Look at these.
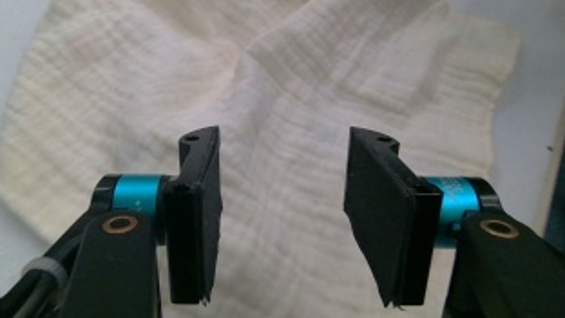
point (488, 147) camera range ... 8.3 inches
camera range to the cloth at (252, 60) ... 7.8 inches
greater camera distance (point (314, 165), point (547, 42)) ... Point (547, 42)
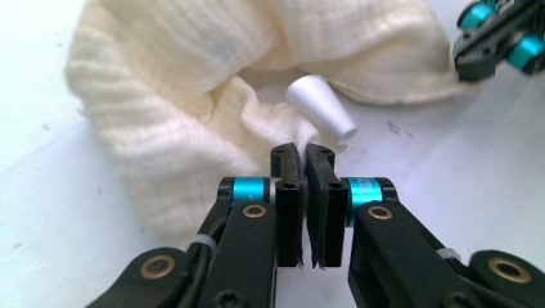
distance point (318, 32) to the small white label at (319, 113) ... 1.5 inches
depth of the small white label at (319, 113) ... 5.6 inches
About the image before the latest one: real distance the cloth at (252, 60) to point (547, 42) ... 8.4 inches
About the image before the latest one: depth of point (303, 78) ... 8.5 inches
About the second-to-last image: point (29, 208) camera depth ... 6.1 inches
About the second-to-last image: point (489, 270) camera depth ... 2.5 inches
